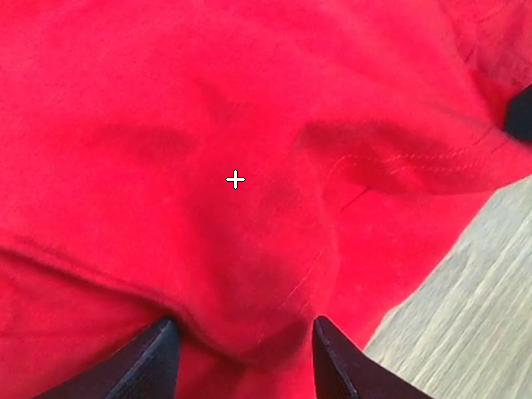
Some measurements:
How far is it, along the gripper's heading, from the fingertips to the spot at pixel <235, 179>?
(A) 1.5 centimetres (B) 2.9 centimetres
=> (B) 2.9 centimetres
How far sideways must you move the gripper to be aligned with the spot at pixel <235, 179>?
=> 0.2 centimetres left
